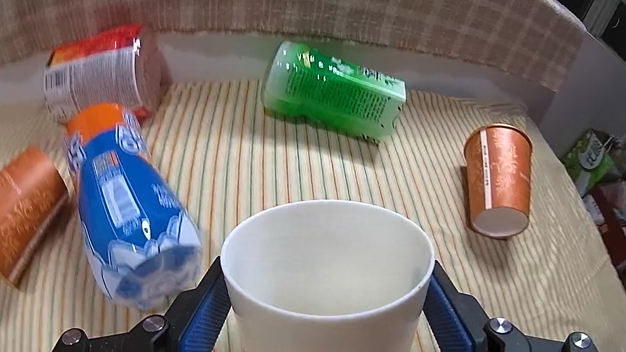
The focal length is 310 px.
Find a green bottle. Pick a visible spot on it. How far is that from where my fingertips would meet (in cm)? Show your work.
Where the fingertips would meet: at (323, 265), depth ≈ 13.1 cm
Green bottle: at (311, 84), depth ≈ 24.2 cm
Ahead = object depth - fingertip depth = 24.2 - 13.1 = 11.1 cm
Right of the fingertips ≈ -1.0 cm
Down from the fingertips ≈ -11.7 cm
Distance = sqrt(ahead^2 + right^2 + down^2) = sqrt(11.1^2 + (-1.0)^2 + (-11.7)^2) = 16.2 cm
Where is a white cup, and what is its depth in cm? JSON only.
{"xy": [338, 326], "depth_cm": 7.5}
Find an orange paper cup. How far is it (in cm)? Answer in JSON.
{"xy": [498, 151], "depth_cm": 23.6}
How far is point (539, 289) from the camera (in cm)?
22.3
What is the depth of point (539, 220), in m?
0.27
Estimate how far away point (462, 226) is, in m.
0.25
